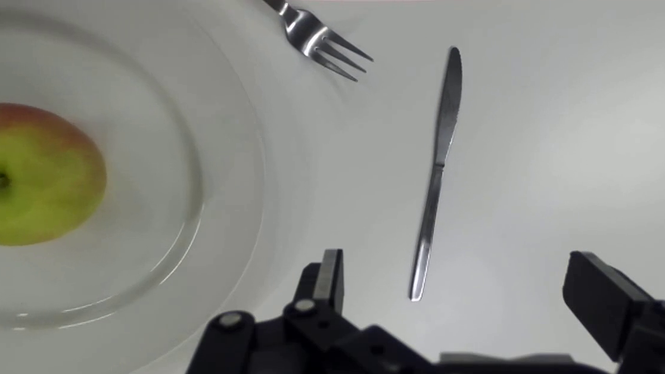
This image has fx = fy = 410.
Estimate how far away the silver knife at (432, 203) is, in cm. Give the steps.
Physical size ≈ 20.9 cm
Edges: (416, 300), (458, 50)
Size in pixels = √((458 − 416)² + (300 − 50)²) = 254 px
Distance = focal length × physical size / size in pixels = 410 × 20.9 / 254 = 33.7 cm
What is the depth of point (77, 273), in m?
0.250
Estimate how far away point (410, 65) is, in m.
0.309
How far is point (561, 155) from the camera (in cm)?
37.7
